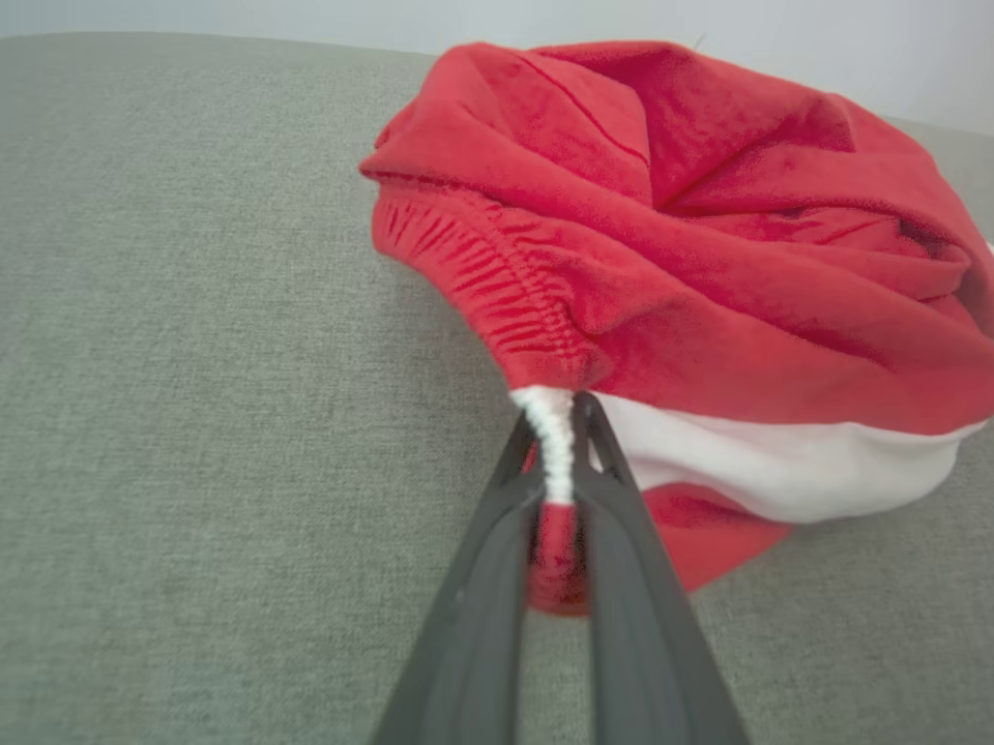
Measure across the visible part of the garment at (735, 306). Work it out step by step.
True size ≈ 19.1 cm
Endpoints: (447, 53), (936, 483)
Apparent size = sqrt((936 - 447)^2 + (483 - 53)^2) = 651 px
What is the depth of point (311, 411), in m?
0.153
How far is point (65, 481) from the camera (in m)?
0.131
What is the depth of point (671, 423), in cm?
12.5
